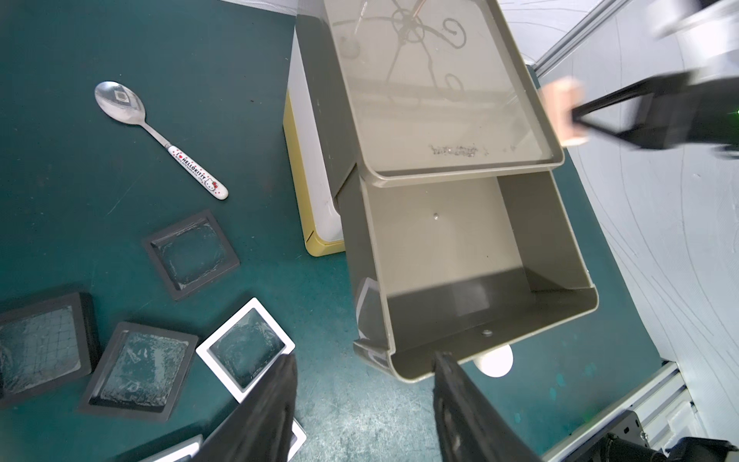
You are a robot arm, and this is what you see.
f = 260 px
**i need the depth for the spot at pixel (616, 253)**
24.1 in

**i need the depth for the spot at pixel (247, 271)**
11.9 in

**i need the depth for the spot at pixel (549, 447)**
15.1 in

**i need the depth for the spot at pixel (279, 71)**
15.6 in

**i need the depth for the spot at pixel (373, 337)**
6.4 in

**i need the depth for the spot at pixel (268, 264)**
12.3 in

